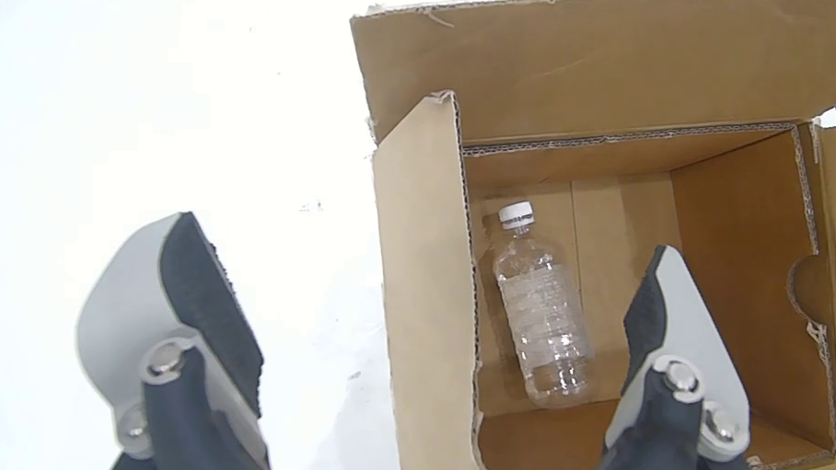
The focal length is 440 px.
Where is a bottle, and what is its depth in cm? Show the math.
Location: (539, 293)
Edges: (514, 203), (568, 405)
Apparent span = sqrt((568 - 514)^2 + (405 - 203)^2) = 209 px
Real span ≈ 19.9 cm
Distance = focal length * real span / apparent span = 440 * 19.9 / 209 = 41.9 cm
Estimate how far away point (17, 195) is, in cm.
41.3
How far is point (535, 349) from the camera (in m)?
0.400
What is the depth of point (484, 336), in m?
0.432
